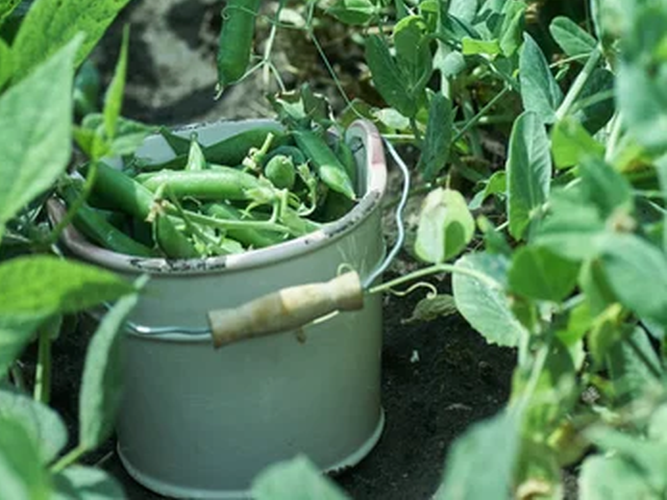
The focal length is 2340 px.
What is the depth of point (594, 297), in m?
0.973
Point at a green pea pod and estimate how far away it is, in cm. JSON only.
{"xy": [243, 8], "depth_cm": 121.5}
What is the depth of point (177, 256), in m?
1.111
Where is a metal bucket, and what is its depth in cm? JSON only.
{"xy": [252, 377], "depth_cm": 111.0}
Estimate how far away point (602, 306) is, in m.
0.975
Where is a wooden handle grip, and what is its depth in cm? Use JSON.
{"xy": [285, 310], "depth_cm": 107.8}
